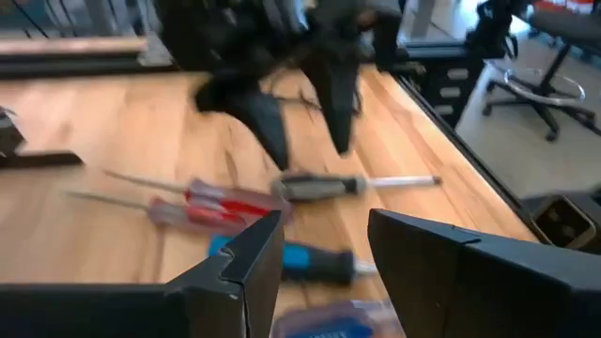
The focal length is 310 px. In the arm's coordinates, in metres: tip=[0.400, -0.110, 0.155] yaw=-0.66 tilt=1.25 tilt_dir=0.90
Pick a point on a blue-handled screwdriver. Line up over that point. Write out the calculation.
Blue-handled screwdriver: pixel (314, 264)
Going straight down, the gripper lands: below the image
Gap right in the image: about 0.003 m
Gap up in the image: about 0.072 m
Image right, in the arm's axes = (cos(yaw), sin(yaw)) = (cos(-0.66), sin(-0.66)) = (0.790, -0.613)
Image up, in the arm's axes = (-sin(yaw), cos(yaw)) = (0.613, 0.790)
Move = gap right * image right + gap up * image up = 0.003 * (0.790, -0.613) + 0.072 * (0.613, 0.790) = (0.047, 0.055) m
New position = tip + move = (0.400, -0.110) + (0.047, 0.055) = (0.447, -0.055) m
Length of the move = sqrt(0.047^2 + 0.055^2) = 0.072 m
Lined up to begin with (within 0.02 m)? 0.072 >= 0.02, so no
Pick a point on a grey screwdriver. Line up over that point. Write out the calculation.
Grey screwdriver: pixel (307, 187)
Going straight down, the gripper lands: below the image
Gap right in the image: about -0.002 m
Gap up in the image: about 0.163 m
Image right, in the arm's axes = (cos(yaw), sin(yaw)) = (cos(-0.66), sin(-0.66)) = (0.790, -0.613)
Image up, in the arm's axes = (-sin(yaw), cos(yaw)) = (0.613, 0.790)
Move = gap right * image right + gap up * image up = -0.002 * (0.790, -0.613) + 0.163 * (0.613, 0.790) = (0.098, 0.130) m
New position = tip + move = (0.400, -0.110) + (0.098, 0.130) = (0.498, 0.020) m
Length of the move = sqrt(0.098^2 + 0.130^2) = 0.163 m
Lined up to begin with (within 0.02 m)? 0.163 >= 0.02, so no
